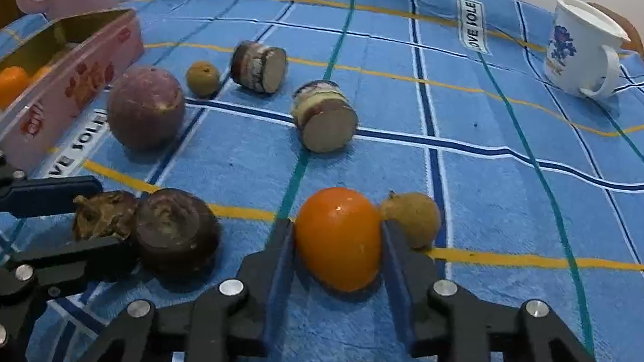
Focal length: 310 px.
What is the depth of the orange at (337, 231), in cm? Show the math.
True span: about 3.9 cm
Edges: (337, 187), (337, 290)
Apparent span = 290 - 187 = 103 px
Distance = focal length * true span / apparent span = 310 * 3.9 / 103 = 11.7 cm
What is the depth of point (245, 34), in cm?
29.4
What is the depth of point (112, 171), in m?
0.150
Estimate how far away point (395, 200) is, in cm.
13.0
